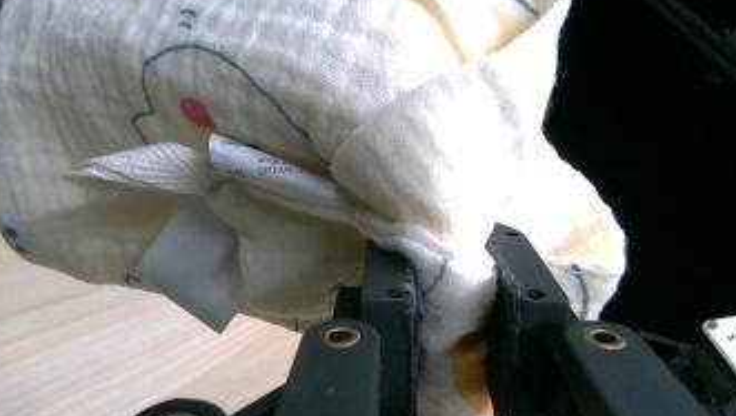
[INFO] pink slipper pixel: Not in this picture
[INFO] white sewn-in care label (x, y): (267, 170)
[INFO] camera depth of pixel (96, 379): 26.5 centimeters
